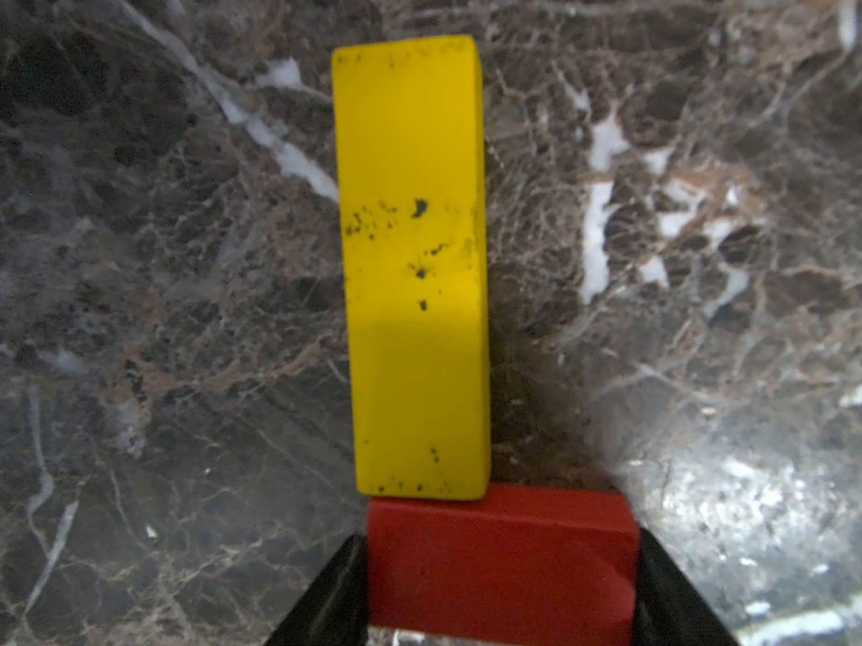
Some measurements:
the red rectangular building block at (515, 568) overall length (centimetres) = 5.8
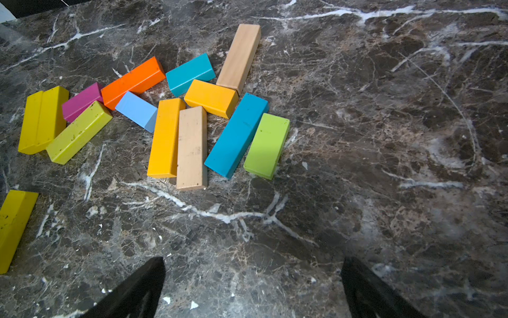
the green block at (265, 150) overall length (centimetres) = 6.2
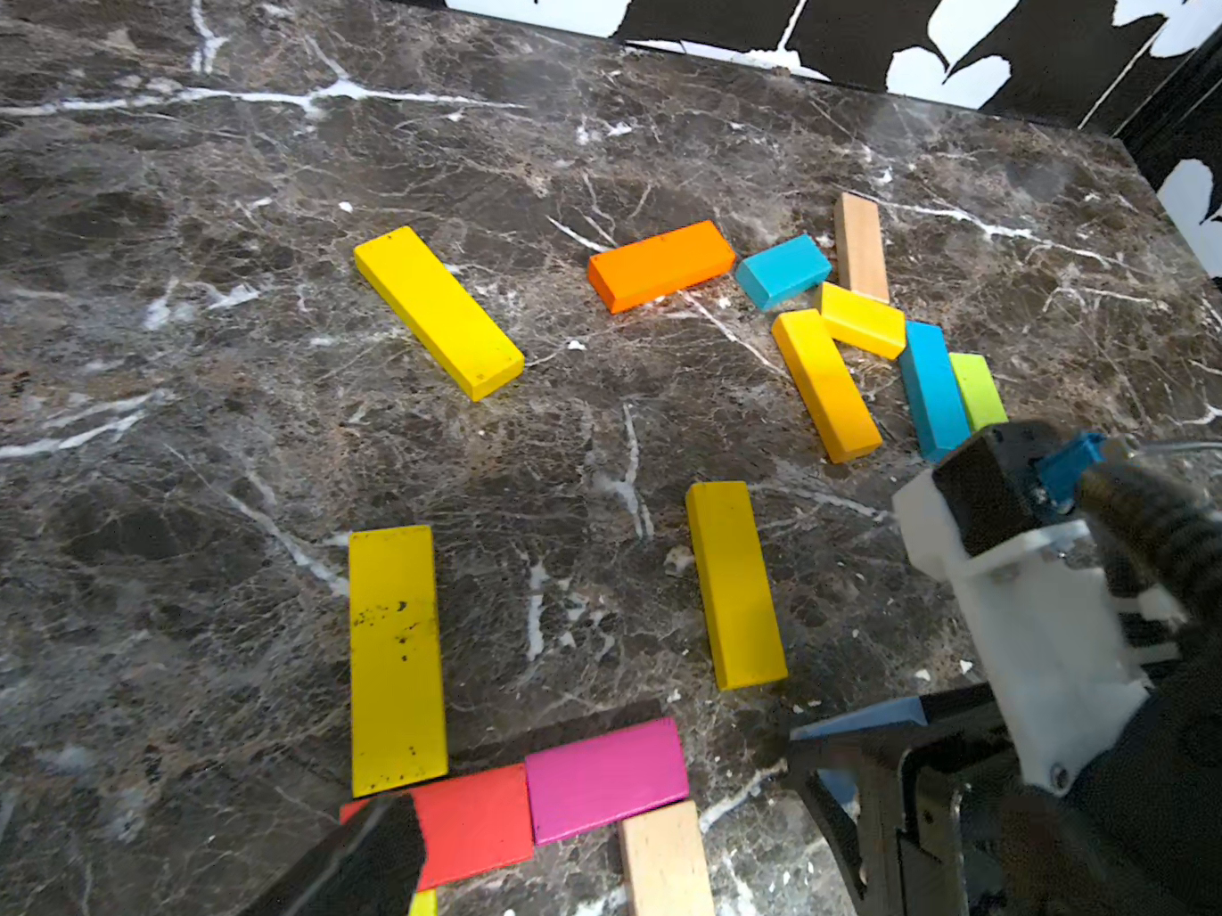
the yellow block at (404, 269) overall length (centimetres) = 9.3
